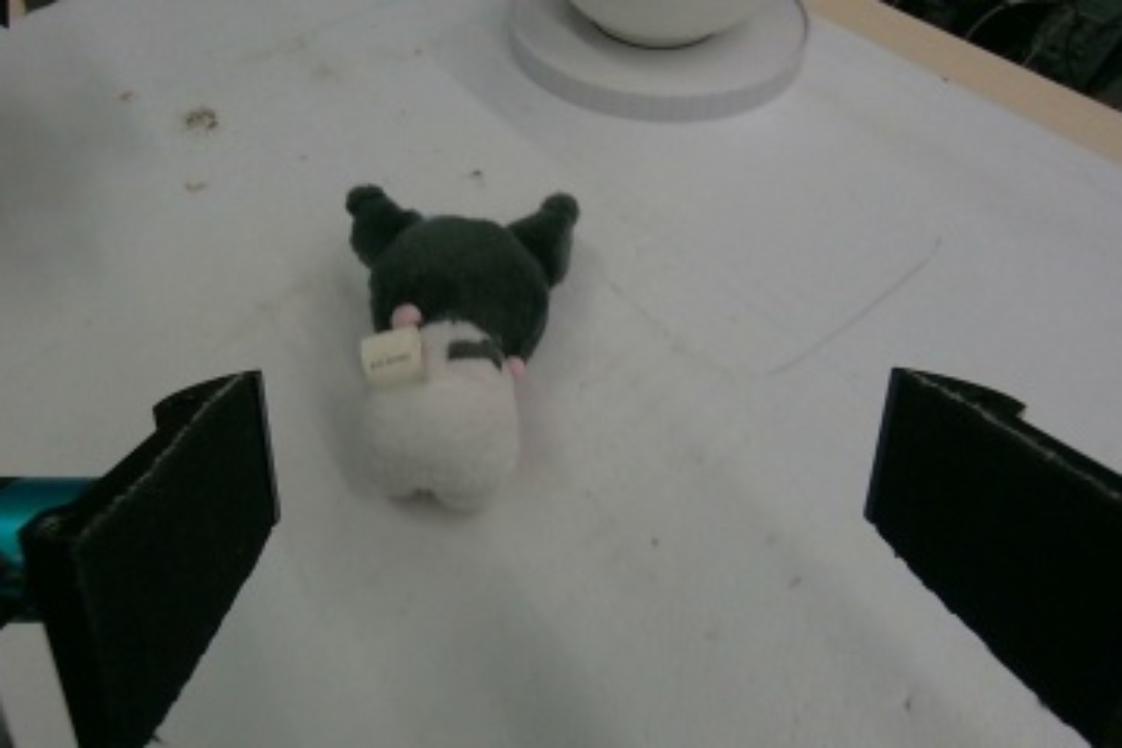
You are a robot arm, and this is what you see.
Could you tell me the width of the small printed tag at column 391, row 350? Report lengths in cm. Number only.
1.7

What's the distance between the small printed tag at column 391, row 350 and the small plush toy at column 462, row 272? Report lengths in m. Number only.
0.042

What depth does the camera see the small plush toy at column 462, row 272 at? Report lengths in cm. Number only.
21.9

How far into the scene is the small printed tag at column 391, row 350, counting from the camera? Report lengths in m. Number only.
0.192

